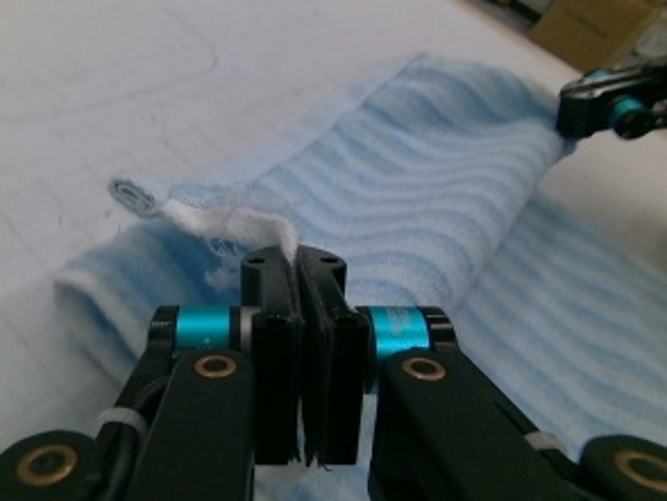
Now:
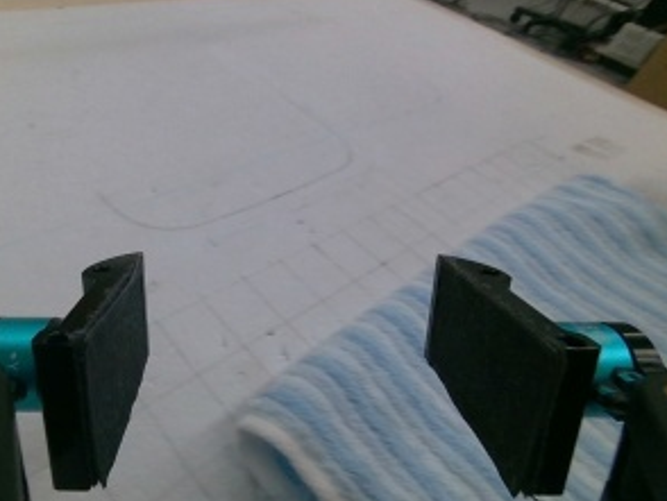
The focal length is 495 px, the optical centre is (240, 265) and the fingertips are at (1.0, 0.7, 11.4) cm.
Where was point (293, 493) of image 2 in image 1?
[100, 333]
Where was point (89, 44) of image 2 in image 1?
out of view
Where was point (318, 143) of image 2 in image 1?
[185, 48]
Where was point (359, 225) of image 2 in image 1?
[213, 124]
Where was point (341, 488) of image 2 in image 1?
[141, 320]
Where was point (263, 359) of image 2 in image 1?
[97, 236]
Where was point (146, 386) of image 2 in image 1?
out of view
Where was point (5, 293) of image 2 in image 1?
out of view
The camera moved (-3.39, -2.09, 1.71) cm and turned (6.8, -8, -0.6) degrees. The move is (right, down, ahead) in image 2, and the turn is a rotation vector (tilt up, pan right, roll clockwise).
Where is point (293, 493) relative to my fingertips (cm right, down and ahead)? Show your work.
Same point in image 1: (100, 333)
Lens distortion: small
Corrected for the turn = (100, 333) rotated by (-6.8, 8, 0.6) degrees = (169, 390)
Shift in x = 169 − 293 = -124 px
Pixels from centre = 169 − 240 = -71 px
Depth = (focal length × move right − pixels from centre × move ahead) / shift = (495 × (-3.39) − (-71) × 1.71) / (-124) = (-1678.05 − (-121.41)) / (-124) = -1556.64 / (-124) = 12.6 cm
Right of the camera = (x − centre x) × depth / focal length = (293 − 240) × 12.6 / 495 = 1.3 cm
Down from the camera = (y − centre y) × depth / focal length = (493 − 265) × 12.6 / 495 = 5.8 cm
Offset = (right, down, depth) − fingertips = (1.3, 5.8, 12.6) − (1.0, 0.7, 11.4) = (0.3, 5.1, 1.2) cm
Would the fingertips close on that exact spot? no
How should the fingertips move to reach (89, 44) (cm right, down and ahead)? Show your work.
Same point in image 1: out of view, so can't triangulate
Estimated depth ≈ 30.7 cm
Right of the camera ≈ -9.5 cm
Down from the camera ≈ -13.9 cm
Offset = (right, down, depth) − fingertips = (-9.5, -13.9, 30.7) − (1.0, 0.7, 11.4) = (-10.5, -14.6, 19.3) cm
Would the fingertips close on that exact spot? no
